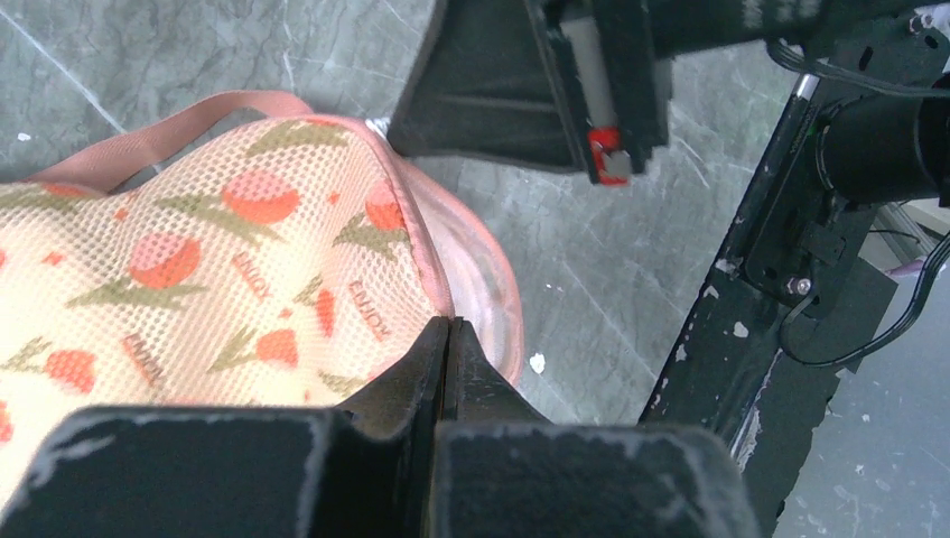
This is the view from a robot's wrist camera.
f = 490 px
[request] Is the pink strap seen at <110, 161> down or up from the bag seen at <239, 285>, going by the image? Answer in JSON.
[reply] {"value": "up"}
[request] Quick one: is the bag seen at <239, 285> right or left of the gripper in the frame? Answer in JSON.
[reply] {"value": "left"}
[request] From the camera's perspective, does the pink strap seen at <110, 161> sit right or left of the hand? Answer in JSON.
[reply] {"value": "left"}
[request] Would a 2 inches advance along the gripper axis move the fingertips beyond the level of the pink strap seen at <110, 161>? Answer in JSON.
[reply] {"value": false}
